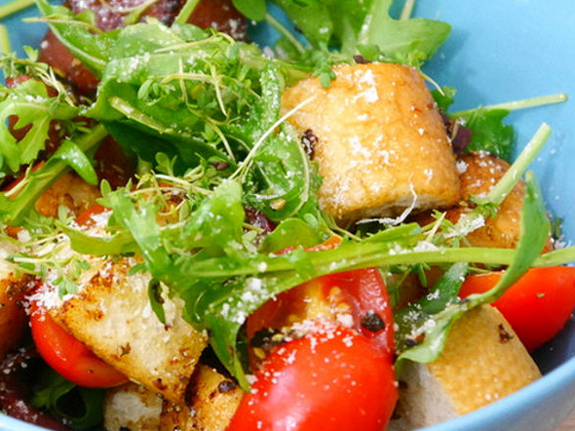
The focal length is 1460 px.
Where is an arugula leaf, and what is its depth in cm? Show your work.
Position in the image: (450, 283)
Opposite edges: (398, 359), (546, 213)
Size in pixels = √((546 - 398)² + (359 - 213)²) = 208 px
True size ≈ 3.3 cm
Depth = focal length · true size / size in pixels = 1460 · 3.3 / 208 = 23.2 cm
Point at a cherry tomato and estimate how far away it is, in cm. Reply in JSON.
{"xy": [316, 395], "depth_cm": 22.5}
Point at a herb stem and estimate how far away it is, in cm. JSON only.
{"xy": [13, 7], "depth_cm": 30.9}
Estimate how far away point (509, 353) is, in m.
0.24
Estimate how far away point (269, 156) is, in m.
0.25
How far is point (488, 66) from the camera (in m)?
0.30
